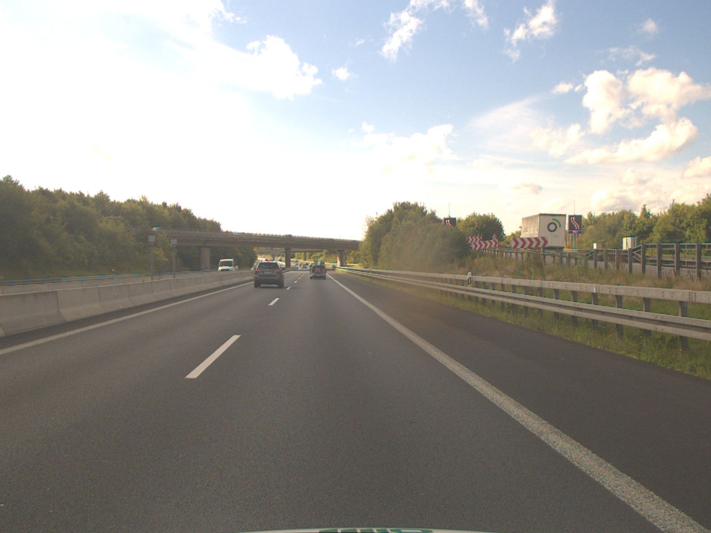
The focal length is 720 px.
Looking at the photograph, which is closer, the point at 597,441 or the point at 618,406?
the point at 597,441

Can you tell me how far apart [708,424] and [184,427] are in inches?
201

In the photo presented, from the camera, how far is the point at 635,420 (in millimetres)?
7370

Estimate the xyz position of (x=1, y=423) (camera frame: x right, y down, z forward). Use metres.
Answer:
(-3.38, 1.43, 6.78)

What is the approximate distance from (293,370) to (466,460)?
5199 millimetres

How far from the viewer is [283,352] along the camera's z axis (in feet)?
40.9

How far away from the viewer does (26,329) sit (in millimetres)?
15403

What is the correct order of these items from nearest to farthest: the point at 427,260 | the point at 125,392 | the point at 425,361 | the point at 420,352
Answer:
the point at 125,392 → the point at 425,361 → the point at 420,352 → the point at 427,260

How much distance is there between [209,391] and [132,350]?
4.43 metres

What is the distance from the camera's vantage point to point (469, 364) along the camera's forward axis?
11457 mm

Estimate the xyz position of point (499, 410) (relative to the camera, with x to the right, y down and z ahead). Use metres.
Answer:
(1.56, 1.49, 7.80)

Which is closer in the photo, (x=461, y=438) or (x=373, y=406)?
(x=461, y=438)

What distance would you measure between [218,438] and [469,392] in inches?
147

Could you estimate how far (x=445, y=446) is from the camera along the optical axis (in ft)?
20.2

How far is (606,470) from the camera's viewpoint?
18.1 feet

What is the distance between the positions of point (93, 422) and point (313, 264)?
237 ft

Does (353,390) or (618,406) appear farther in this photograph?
(353,390)

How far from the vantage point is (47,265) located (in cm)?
7197

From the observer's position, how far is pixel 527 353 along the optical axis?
510 inches

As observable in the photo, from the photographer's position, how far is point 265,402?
8.01 metres

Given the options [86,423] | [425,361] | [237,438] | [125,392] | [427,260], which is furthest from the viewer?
[427,260]

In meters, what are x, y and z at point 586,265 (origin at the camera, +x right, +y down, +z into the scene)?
(8.53, -0.03, 26.66)

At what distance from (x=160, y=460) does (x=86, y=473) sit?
0.60 meters
